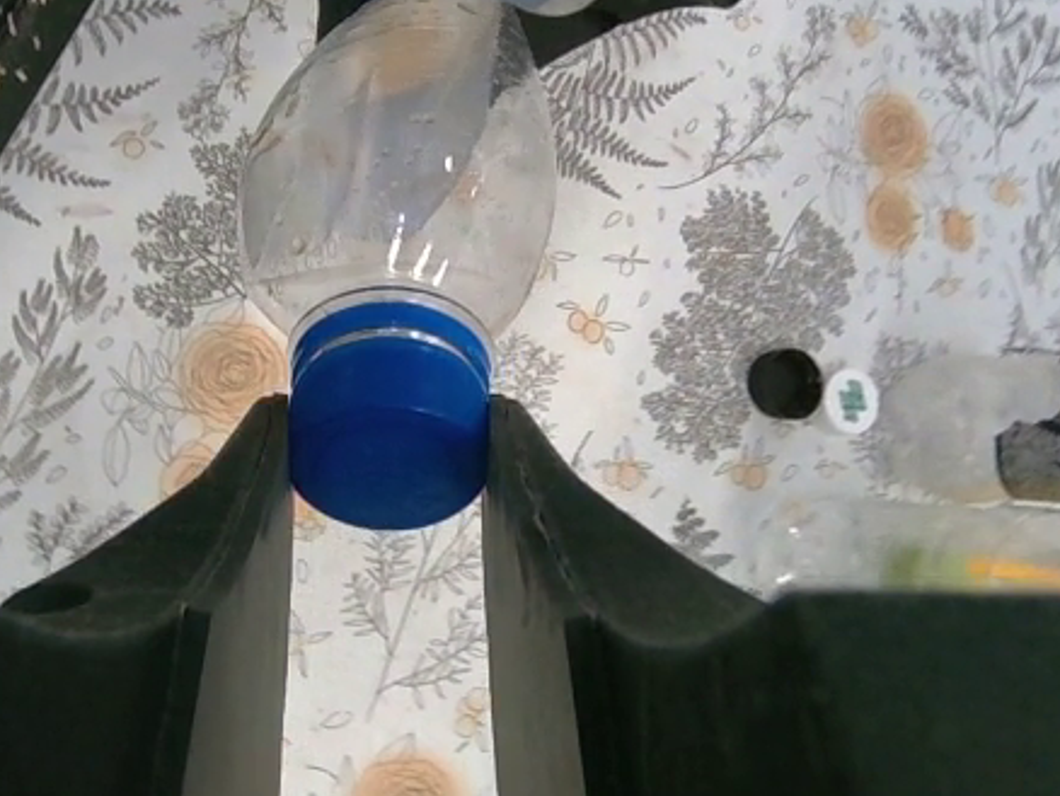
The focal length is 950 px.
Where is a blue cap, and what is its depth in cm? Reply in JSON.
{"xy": [390, 373], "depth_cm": 13.3}
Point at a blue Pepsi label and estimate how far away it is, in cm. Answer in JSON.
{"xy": [1046, 458], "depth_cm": 33.9}
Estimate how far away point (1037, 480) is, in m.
0.345
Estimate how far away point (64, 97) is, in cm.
34.2
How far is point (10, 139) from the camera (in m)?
0.342
